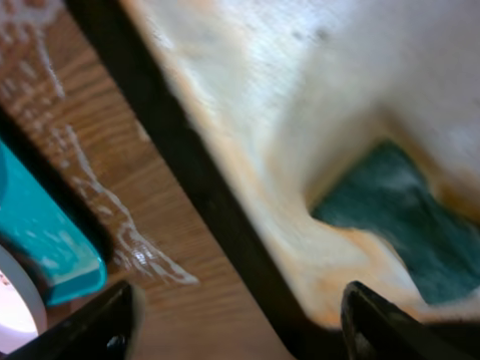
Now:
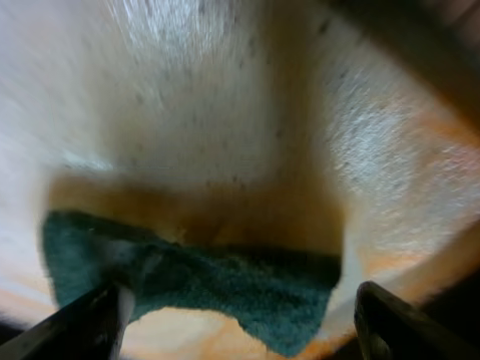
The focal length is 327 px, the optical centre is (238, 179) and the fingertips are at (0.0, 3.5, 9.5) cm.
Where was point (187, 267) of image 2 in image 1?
[427, 216]
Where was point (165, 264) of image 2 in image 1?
[417, 206]
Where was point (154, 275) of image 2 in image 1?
[410, 209]
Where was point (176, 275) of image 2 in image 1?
[420, 218]
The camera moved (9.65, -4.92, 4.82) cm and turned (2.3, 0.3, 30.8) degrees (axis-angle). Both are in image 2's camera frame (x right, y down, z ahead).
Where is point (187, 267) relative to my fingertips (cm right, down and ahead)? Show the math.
Same point in image 1: (427, 216)
Lens distortion: small
With the camera's turn undone = (427, 216) rotated by (-2.3, -0.3, -30.8) degrees = (420, 127)
Parallax in x = 420 - 187 = 233 px
Pixels from centre = 420 - 238 = 182 px
Depth = (focal length * move right - pixels from centre * move ahead) / parallax = (327 * 9.65 - 182 * 4.82) / 233 = (3155.55 - 877.24) / 233 = 2278.31 / 233 = 9.8 cm
Right of the camera = (x - centre x) * depth / focal length = (187 - 238) * 9.8 / 327 = -1.5 cm
Down from the camera = (y - centre y) * depth / focal length = (267 - 179) * 9.8 / 327 = 2.6 cm
Offset = (right, down, depth) - fingertips = (-1.5, 2.6, 9.8) - (0.0, 3.5, 9.5) = (-1.5, -0.9, 0.3) cm
Between the fingers? maybe
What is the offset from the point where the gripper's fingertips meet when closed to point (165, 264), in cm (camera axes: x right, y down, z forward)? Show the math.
Same point in image 1: (417, 206)
Lens distortion: small
With the camera's turn undone = (417, 206) rotated by (-2.3, -0.3, -30.8) degrees = (407, 124)
Parallax in x = 407 - 165 = 242 px
Pixels from centre = 407 - 238 = 169 px
Depth = (focal length * move right - pixels from centre * move ahead) / parallax = (327 * 9.65 - 169 * 4.82) / 242 = (3155.55 - 814.58) / 242 = 2340.97 / 242 = 9.7 cm
Right of the camera = (x - centre x) * depth / focal length = (165 - 238) * 9.7 / 327 = -2.2 cm
Down from the camera = (y - centre y) * depth / focal length = (264 - 179) * 9.7 / 327 = 2.5 cm
Offset = (right, down, depth) - fingertips = (-2.2, 2.5, 9.7) - (0.0, 3.5, 9.5) = (-2.2, -1.0, 0.2) cm
Between the fingers? maybe
